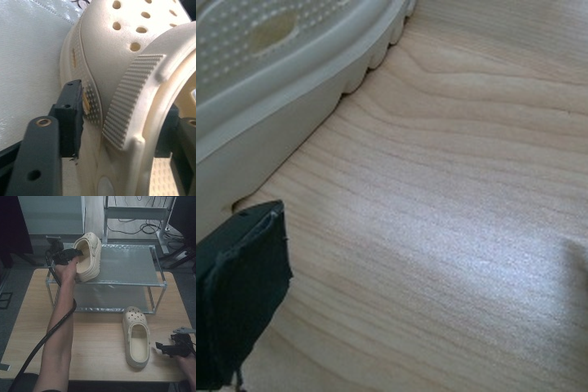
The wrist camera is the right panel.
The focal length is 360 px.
> Guess how far the point at (x=575, y=258) is from the lens. (in metres)
~0.10 metres
> Given the point at (x=361, y=319) and the point at (x=484, y=54), return the one farther from the camera.
the point at (x=484, y=54)
> Can you tell how far the point at (x=575, y=255) is from the camera? (in metres)
~0.10 metres
> Work out how far the point at (x=498, y=64) is from the camera's viewpoint. (in metres)
~0.14 metres
